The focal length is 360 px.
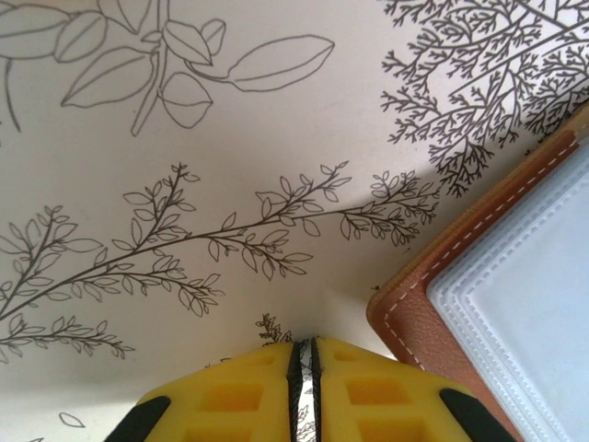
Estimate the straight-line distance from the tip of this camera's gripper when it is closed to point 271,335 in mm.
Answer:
11

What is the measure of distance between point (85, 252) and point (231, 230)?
0.031m

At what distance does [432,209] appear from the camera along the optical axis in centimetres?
8.3

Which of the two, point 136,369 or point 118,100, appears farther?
point 136,369

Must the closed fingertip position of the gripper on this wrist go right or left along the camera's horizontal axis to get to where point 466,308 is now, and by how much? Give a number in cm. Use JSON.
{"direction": "right", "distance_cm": 3.5}

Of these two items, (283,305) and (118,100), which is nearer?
(118,100)

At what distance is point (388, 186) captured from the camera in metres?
0.079

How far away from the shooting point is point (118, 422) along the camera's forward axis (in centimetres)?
9.2

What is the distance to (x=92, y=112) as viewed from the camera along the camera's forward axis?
6.5cm

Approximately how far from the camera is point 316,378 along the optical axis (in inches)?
2.78

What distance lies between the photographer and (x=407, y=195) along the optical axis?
80 millimetres

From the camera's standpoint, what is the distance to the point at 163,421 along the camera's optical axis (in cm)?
5.6

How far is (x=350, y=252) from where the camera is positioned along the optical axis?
8.4cm

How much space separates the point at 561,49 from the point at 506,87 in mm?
13

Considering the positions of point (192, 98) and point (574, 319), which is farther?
point (574, 319)

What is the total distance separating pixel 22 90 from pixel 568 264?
118 mm

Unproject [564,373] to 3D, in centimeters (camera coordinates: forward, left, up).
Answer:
(9.3, -7.0, -4.0)

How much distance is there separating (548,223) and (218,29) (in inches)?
3.03

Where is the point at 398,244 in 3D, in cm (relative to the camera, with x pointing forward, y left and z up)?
(8.5, -2.4, -0.5)

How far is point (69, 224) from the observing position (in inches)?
2.83

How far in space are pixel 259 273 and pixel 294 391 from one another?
0.085 ft

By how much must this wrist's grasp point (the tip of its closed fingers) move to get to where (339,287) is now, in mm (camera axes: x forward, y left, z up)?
(-7, -8, 18)

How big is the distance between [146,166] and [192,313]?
0.035m

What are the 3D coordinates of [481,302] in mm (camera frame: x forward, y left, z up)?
(79, -41, -18)
